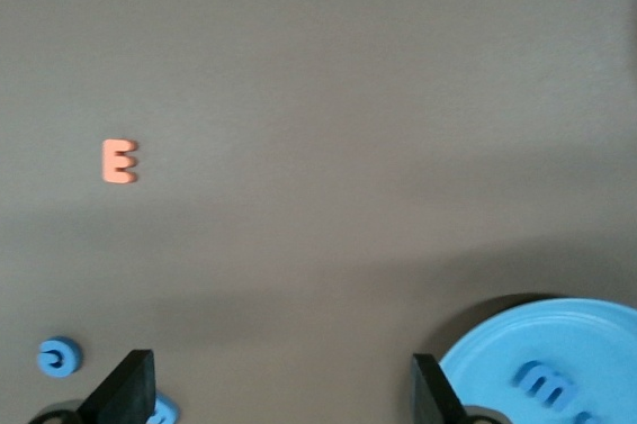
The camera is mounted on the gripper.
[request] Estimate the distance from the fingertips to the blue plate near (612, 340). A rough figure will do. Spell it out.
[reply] Two hundred fifty-six millimetres
